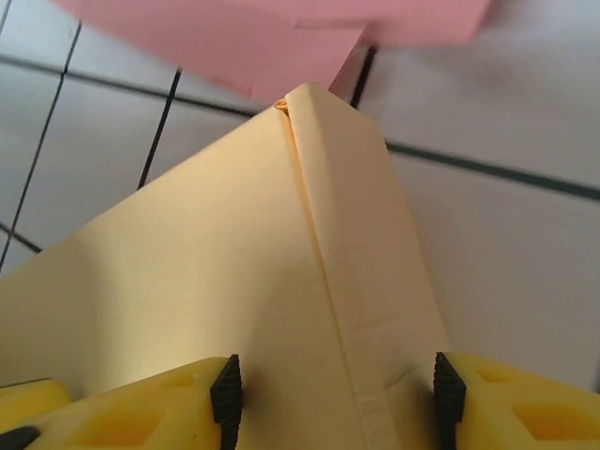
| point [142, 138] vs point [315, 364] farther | point [142, 138] |
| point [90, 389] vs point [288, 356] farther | point [90, 389] |
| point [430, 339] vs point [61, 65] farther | point [61, 65] |
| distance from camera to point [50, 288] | 14.6 centimetres |
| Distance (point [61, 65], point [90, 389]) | 22.4 centimetres |
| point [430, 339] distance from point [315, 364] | 3.4 centimetres |
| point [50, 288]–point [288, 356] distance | 9.4 centimetres |
